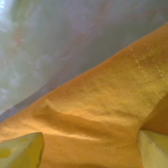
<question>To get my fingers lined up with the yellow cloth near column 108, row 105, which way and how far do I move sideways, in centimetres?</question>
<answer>1.1 cm right</answer>
